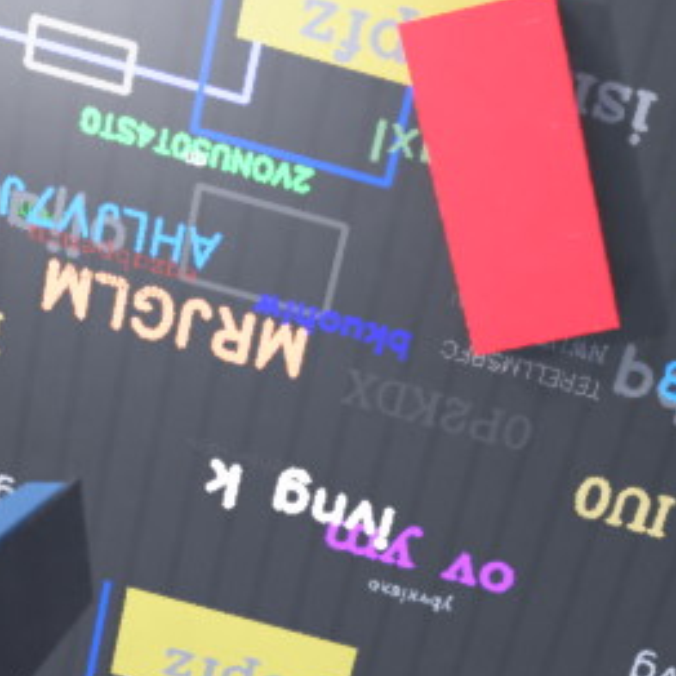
* **greater camera distance (the box located at (512, 171), the spot at (99, 499)):** the spot at (99, 499)
* **further back: the spot at (398, 615) or the spot at (517, 223):** the spot at (398, 615)
* **the spot at (625, 519) observed depth:** 364 millimeters
